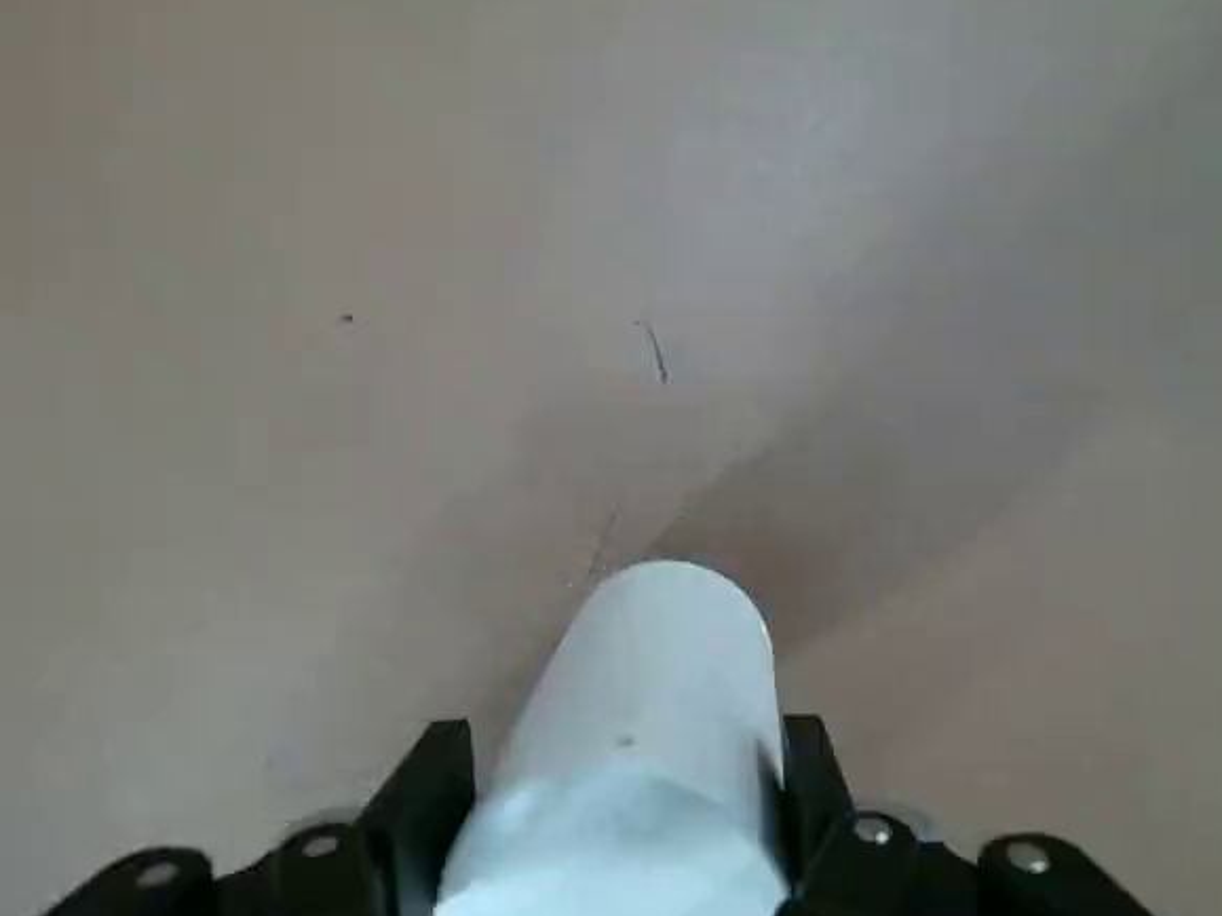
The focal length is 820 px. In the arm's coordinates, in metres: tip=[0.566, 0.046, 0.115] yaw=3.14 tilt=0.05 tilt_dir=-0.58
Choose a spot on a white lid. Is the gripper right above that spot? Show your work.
White lid: at (629, 771)
Spot straight below the gripper: (631, 741)
Offset right in the picture ≈ 0.004 m
Offset up in the picture ≈ 0.013 m (measured in the arm's xy plane; from this camera angle, the point appears below the landing spot)
Picture right, in the arm's axes = (cos(yaw), sin(yaw)) = (cos(3.14), sin(3.14)) = (-1.000, 0.002)
Picture up, in the arm's axes = (-sin(yaw), cos(yaw)) = (-0.002, -1.000)
Move = offset right × picture right + offset up × picture up = 0.004 × (-1.000, 0.002) + 0.013 × (-0.002, -1.000) = (-0.004, -0.013) m
Goal = tip + move = (0.566, 0.046) + (-0.004, -0.013) = (0.562, 0.033) m
Length of the move = √((-0.004)² + (-0.013)²) = 0.014 m
Lined up (within 0.02 m)? 0.014 < 0.02, so yes
